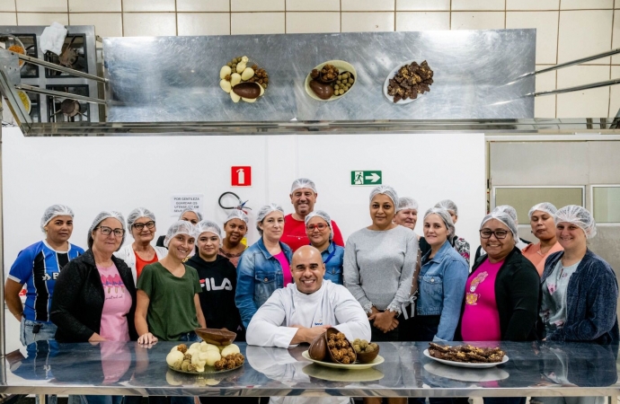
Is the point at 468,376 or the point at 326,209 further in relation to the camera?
the point at 326,209

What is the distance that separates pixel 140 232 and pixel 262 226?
0.76 m

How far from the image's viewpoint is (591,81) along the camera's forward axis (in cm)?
422

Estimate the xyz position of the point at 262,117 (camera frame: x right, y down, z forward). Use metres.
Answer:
(-0.35, -0.63, 3.99)

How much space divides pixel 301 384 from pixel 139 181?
225 cm

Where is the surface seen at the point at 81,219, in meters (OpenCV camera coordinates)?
(-1.56, 0.12, 3.65)

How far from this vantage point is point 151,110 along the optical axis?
4.00 meters

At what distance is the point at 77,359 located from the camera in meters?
2.23

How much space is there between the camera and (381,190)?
125 inches

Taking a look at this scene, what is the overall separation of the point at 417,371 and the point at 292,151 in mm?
1977

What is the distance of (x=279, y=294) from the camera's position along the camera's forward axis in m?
2.73

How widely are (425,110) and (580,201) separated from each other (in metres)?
1.37

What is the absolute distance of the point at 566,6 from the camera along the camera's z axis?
165 inches

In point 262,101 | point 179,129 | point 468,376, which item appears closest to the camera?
point 468,376

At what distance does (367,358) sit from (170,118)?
263cm

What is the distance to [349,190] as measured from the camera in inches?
144

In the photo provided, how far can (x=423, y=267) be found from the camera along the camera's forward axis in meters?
3.07

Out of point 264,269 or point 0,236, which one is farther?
point 264,269

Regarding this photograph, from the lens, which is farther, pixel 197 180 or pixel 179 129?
pixel 197 180

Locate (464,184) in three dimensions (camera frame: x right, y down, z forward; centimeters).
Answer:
(106, -12, 366)

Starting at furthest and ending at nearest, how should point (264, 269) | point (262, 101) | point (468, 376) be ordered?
point (262, 101)
point (264, 269)
point (468, 376)

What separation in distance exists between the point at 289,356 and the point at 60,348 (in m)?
1.07

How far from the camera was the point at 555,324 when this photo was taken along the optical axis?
2.63m
